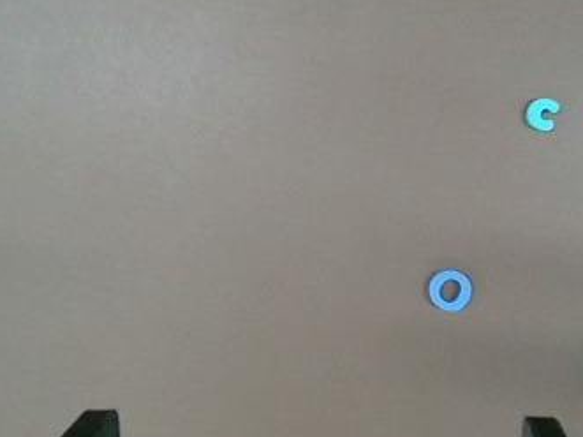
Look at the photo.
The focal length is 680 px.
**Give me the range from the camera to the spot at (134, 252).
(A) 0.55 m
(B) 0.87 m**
A

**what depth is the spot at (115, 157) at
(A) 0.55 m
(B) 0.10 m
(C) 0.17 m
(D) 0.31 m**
A

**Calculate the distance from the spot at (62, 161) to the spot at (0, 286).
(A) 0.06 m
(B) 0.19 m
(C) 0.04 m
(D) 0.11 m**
D

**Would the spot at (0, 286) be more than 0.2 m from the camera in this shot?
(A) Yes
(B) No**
A

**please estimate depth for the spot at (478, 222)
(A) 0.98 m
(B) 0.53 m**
B

